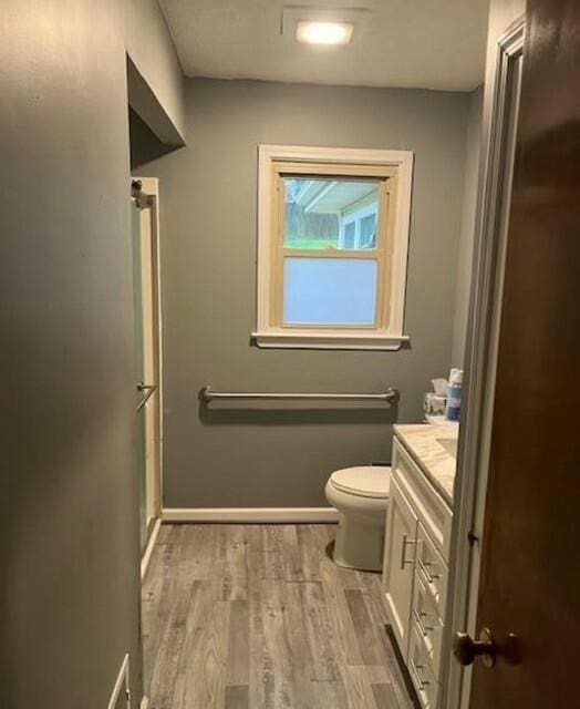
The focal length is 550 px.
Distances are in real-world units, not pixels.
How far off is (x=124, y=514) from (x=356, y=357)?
1875mm

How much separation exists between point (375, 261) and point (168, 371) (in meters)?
1.31

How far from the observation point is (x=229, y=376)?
3121 mm

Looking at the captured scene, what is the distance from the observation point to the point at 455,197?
119 inches

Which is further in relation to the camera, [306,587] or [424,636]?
[306,587]

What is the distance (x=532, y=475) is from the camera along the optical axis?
79 centimetres

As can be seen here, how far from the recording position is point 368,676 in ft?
6.80

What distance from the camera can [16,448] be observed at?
2.80 feet

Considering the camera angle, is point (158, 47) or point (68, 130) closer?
point (68, 130)

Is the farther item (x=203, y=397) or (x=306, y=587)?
(x=203, y=397)

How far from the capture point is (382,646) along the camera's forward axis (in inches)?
88.4

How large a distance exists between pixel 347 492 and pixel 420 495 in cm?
82

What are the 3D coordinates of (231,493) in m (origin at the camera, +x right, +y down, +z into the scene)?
(-0.34, 0.82, 3.24)

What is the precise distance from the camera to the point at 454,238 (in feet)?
10.1

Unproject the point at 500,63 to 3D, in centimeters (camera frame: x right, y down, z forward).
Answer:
(49, -67, 128)

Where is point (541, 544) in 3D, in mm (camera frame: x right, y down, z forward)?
(344, 259, 753)

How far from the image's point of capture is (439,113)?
2941mm

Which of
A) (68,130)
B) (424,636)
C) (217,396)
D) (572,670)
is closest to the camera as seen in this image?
(572,670)

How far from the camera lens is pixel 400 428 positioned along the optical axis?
2.27m

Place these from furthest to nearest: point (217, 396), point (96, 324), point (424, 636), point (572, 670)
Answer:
point (217, 396) > point (424, 636) > point (96, 324) > point (572, 670)

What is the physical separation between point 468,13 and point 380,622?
96.7 inches

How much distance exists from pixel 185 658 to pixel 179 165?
7.57ft

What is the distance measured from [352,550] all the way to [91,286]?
2.12m
